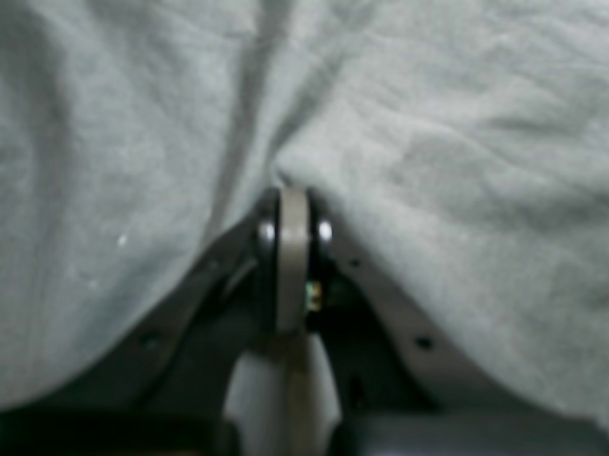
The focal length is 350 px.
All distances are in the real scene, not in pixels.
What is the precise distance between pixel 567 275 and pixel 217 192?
139mm

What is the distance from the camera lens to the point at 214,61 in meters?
0.13

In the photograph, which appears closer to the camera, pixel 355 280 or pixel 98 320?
pixel 355 280

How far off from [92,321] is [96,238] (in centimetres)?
3.0

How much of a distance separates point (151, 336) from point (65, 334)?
80mm

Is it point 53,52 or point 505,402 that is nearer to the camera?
point 505,402

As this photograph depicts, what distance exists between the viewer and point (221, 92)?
13.4 centimetres

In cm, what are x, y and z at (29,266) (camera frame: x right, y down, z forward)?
(-10.0, 1.4, 11.9)

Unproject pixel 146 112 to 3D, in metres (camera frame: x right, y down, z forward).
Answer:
(-0.062, -0.045, 0.131)

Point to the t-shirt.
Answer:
[474,158]

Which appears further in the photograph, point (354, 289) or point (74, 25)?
point (74, 25)

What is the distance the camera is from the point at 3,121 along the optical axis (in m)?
0.12

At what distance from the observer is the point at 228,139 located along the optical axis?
0.436 ft

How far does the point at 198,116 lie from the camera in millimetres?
132

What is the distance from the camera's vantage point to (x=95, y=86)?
128mm

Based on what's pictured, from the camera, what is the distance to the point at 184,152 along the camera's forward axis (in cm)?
13.0

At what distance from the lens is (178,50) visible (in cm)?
13.3

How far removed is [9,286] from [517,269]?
0.623ft
